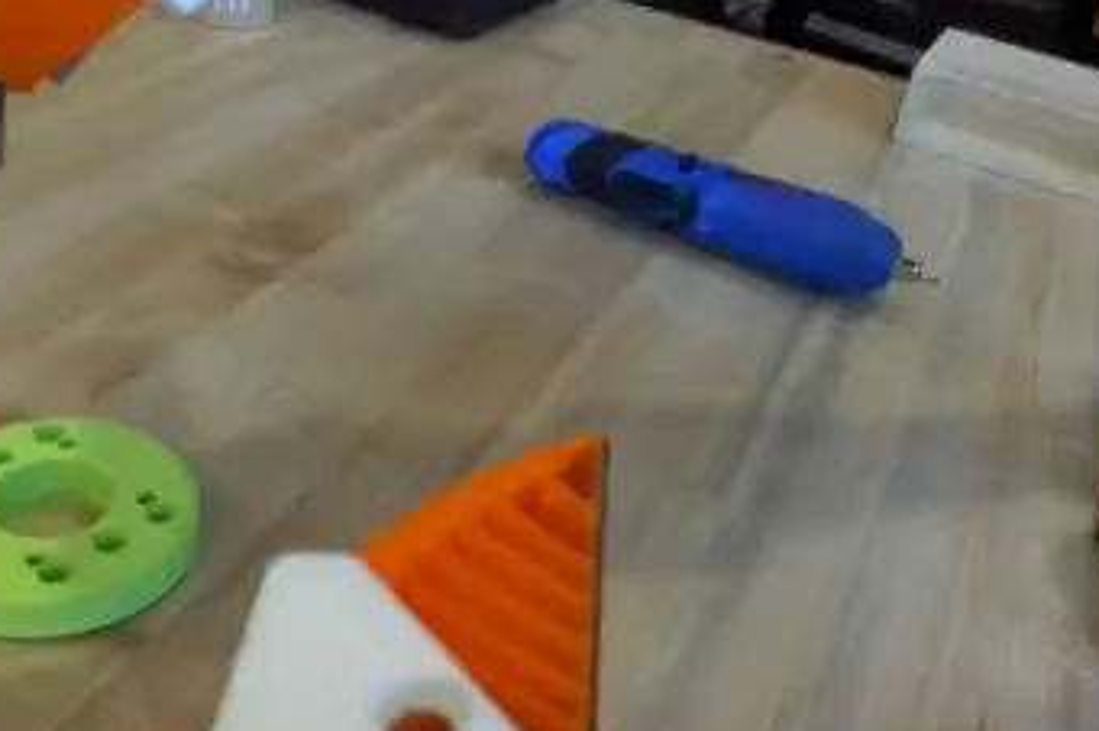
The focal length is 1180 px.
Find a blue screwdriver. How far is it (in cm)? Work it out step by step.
Location: (757, 221)
Opposite edges: (528, 146), (918, 276)
Size in pixels = √((918 − 528)² + (276 − 146)²) = 411 px
True size ≈ 22.4 cm
Depth = focal length × true size / size in pixels = 1180 × 22.4 / 411 = 64.3 cm
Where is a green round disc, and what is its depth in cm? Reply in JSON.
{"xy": [46, 515], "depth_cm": 38.7}
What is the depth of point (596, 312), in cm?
55.9
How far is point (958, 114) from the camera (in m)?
0.794
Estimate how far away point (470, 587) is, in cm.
13.0
